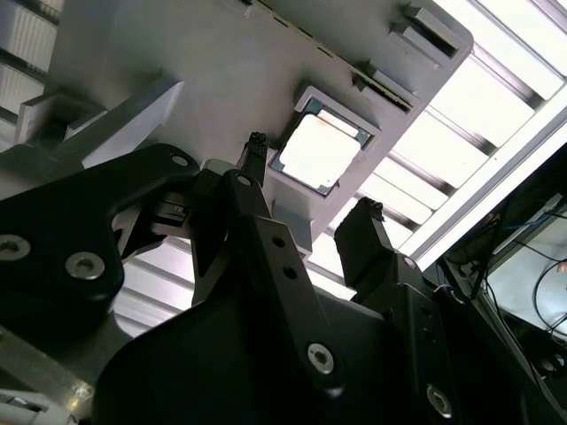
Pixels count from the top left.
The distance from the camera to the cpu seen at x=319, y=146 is 23 cm.
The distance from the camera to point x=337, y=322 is 8 cm.
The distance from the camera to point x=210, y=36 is 21 cm.
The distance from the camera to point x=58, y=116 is 22 cm.
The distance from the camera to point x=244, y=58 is 21 cm.
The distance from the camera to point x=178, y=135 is 24 cm.
